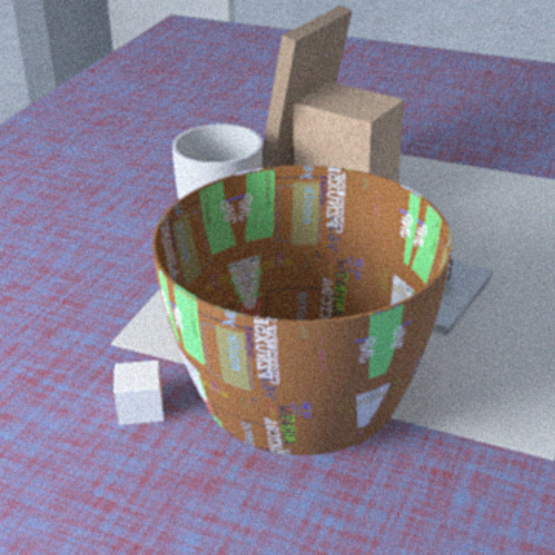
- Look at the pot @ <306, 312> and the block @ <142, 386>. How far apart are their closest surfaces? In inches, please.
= 0.9
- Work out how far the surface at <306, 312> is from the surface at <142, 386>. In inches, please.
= 6.7
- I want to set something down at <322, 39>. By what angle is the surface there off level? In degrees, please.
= 78
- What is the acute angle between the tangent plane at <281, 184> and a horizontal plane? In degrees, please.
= 87
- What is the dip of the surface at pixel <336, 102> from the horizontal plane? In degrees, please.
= 0
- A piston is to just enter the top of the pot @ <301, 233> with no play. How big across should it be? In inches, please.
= 8.1
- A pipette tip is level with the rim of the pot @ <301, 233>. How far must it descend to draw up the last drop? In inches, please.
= 5.4
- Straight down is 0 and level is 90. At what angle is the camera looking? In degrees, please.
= 56
